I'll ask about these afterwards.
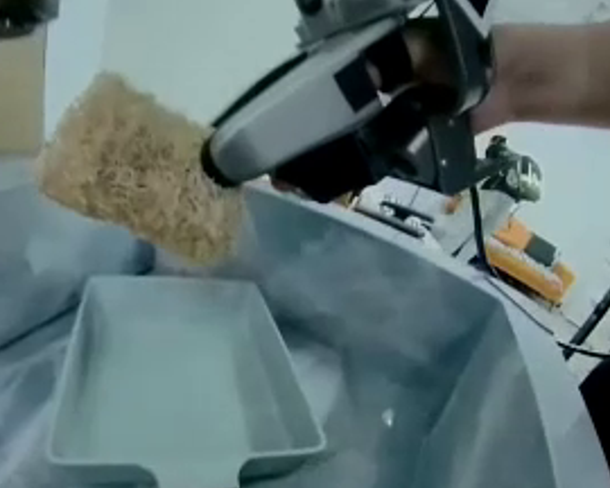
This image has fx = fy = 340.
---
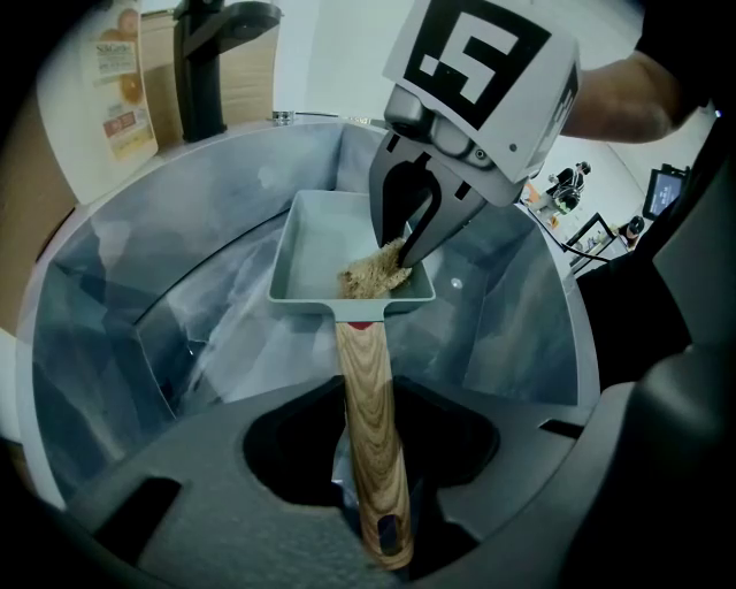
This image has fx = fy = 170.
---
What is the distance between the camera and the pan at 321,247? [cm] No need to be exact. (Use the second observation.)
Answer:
23
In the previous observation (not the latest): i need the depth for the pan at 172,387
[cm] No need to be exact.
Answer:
22
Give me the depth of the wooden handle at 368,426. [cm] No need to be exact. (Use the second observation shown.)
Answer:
9
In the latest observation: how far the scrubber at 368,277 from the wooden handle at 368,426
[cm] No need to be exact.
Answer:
12
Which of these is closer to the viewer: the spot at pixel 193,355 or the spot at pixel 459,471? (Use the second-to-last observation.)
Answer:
spot at pixel 459,471
